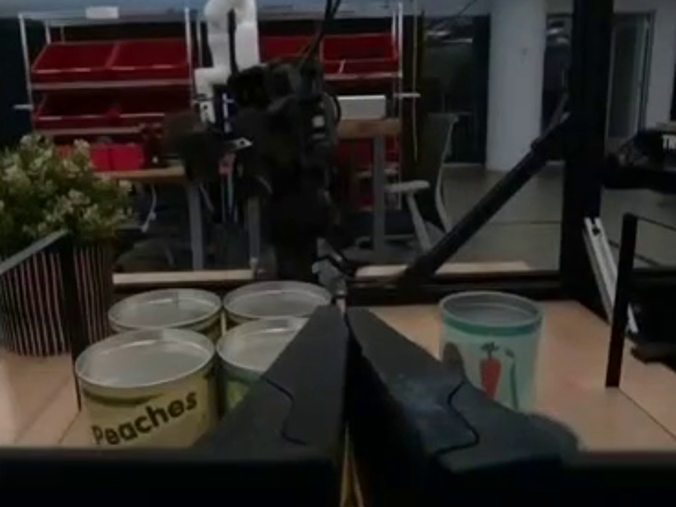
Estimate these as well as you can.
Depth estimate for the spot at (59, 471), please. 34 millimeters
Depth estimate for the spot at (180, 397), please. 270 millimeters
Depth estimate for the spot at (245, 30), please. 2677 millimeters
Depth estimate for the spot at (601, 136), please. 741 millimeters
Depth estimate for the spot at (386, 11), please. 4715 millimeters
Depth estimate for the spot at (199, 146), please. 586 millimeters
